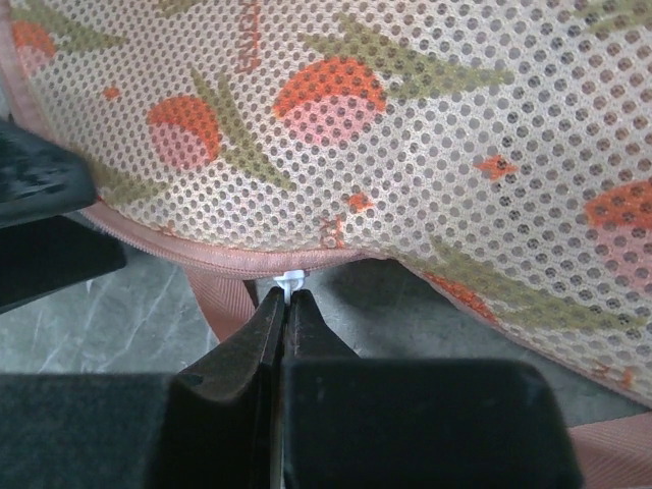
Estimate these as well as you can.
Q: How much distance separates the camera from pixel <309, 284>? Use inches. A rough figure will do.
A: ~7 in
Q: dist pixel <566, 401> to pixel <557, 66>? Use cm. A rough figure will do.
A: ~10 cm
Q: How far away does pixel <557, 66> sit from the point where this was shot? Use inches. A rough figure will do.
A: ~4 in
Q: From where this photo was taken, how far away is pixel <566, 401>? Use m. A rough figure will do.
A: ~0.14 m
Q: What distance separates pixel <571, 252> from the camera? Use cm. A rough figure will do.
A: ~11 cm
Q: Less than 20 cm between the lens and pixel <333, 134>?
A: yes
